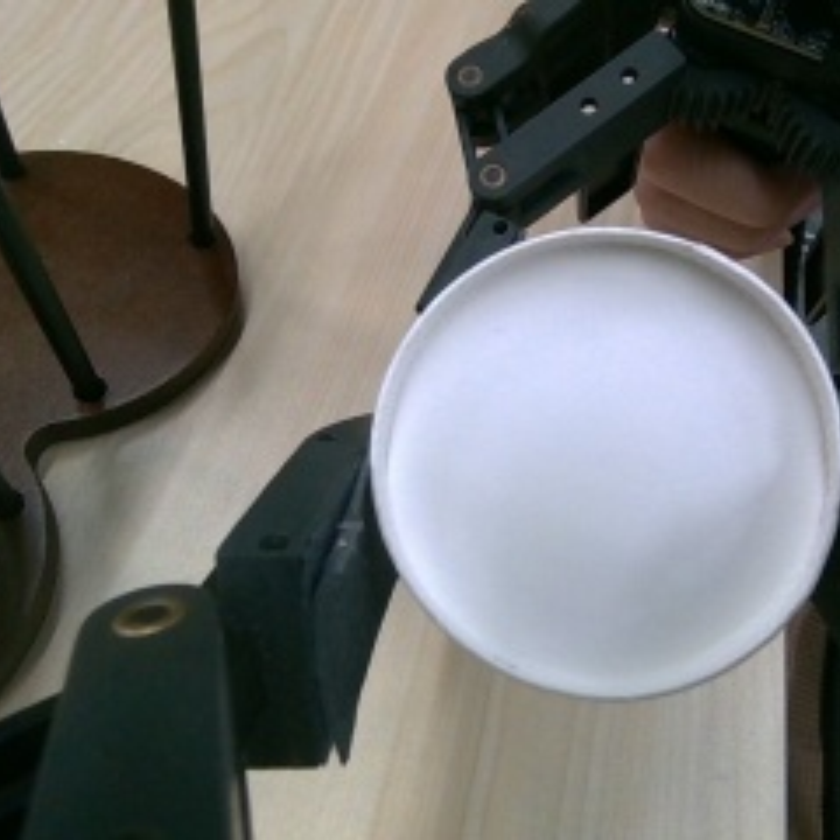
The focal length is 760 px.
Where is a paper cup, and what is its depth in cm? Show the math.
Position in the image: (610, 442)
Endpoints: (607, 229), (607, 698)
Span in pixels = 698 - 229 = 469 px
Actual span ≈ 4.8 cm
Depth = focal length × actual span / span in pixels = 760 × 4.8 / 469 = 7.8 cm
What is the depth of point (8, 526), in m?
0.185
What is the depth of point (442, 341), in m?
0.082
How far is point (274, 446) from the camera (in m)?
0.224
